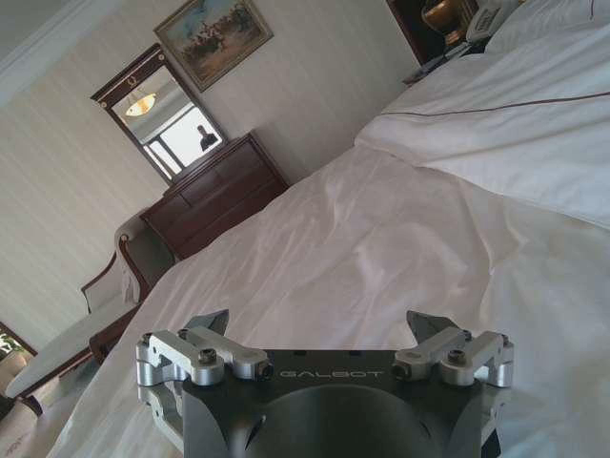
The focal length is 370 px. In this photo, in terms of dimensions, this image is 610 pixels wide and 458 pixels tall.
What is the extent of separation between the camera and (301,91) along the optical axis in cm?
333.3

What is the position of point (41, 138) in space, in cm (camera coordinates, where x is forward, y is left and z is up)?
(329.4, 231.0, 83.2)

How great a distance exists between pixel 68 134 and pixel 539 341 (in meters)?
3.867

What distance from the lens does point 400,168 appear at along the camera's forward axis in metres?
0.969

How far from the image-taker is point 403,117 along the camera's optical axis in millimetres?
1086

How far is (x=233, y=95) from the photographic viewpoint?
330.5cm

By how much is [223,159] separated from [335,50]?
4.572ft

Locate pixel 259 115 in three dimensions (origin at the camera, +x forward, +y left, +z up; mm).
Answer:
(3375, 370, 1052)

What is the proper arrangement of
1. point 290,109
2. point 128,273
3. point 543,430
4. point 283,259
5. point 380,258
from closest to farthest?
point 543,430 < point 380,258 < point 283,259 < point 128,273 < point 290,109

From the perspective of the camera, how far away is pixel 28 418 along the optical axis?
3457 millimetres

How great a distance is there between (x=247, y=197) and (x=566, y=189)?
2751 mm

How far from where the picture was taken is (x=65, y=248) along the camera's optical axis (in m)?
3.618

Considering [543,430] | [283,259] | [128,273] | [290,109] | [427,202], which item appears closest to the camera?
[543,430]

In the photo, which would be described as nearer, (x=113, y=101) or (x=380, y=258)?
(x=380, y=258)

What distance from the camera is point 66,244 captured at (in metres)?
3.609

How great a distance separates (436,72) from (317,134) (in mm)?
2182

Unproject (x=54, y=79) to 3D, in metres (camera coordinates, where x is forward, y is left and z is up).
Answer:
(3.154, 2.099, 1.302)

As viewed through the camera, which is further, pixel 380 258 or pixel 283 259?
pixel 283 259

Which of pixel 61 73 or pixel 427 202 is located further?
pixel 61 73

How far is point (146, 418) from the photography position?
0.705 meters

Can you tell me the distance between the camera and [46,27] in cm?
295.1

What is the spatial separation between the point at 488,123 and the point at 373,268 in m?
0.338

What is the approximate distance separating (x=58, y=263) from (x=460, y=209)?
13.243 feet
